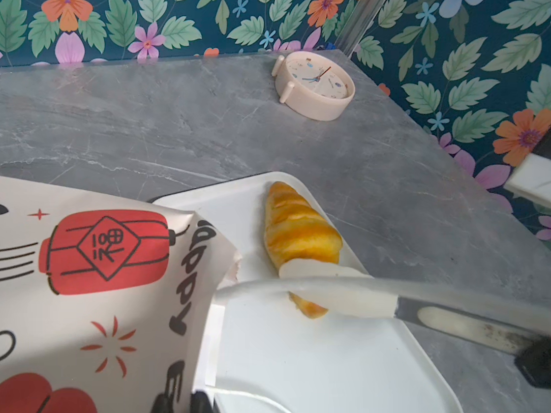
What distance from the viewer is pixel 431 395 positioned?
1.185ft

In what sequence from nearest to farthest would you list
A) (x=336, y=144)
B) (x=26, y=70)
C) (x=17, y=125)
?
(x=17, y=125) < (x=26, y=70) < (x=336, y=144)

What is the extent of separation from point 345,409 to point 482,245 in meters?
0.352

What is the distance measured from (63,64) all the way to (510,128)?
0.727 meters

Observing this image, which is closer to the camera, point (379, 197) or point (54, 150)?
point (54, 150)

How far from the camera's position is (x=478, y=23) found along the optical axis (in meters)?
0.679

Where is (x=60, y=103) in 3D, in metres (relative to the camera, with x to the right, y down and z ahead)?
(-0.268, -0.123, 0.365)

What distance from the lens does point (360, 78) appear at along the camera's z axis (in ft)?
2.419

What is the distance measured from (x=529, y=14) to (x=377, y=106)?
22.0cm

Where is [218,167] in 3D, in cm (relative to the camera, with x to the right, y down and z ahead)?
(-7.6, -4.6, 42.1)

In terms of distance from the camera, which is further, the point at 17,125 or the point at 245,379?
the point at 17,125

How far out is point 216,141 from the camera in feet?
1.471

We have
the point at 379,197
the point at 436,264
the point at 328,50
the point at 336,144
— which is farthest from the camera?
the point at 328,50

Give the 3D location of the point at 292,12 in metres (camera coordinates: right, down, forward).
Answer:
(0.022, -0.338, 0.666)

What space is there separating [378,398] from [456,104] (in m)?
0.565

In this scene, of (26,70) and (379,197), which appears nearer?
(26,70)

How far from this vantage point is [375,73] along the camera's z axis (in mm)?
810

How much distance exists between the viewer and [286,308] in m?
0.339

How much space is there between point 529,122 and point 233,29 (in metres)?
0.499

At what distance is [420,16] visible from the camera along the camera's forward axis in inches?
28.86

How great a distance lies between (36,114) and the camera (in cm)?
34.0

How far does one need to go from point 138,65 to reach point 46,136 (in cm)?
19.7

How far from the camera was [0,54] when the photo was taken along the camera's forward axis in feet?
1.205
